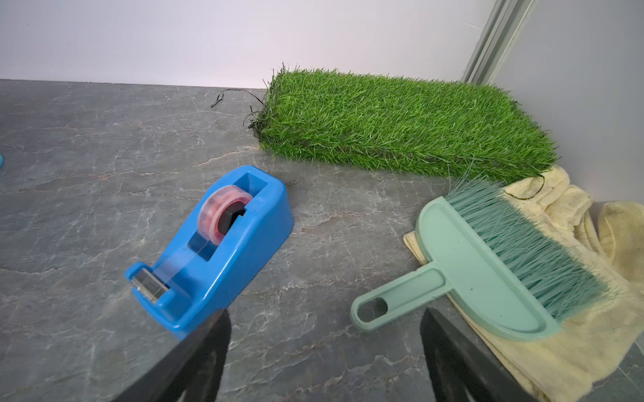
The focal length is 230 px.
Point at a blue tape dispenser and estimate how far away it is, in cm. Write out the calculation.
Pixel: (238, 225)
Endpoints: (187, 219), (249, 281)
Size in the image = √((249 − 187)² + (281 − 219)²) = 88 px
Physical size ≈ 6.4 cm
Depth = focal length × physical size ÷ size in the image = 230 × 6.4 ÷ 88 = 16.7 cm
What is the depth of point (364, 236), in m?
0.21
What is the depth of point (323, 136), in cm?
23.7
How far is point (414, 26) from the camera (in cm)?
36.1
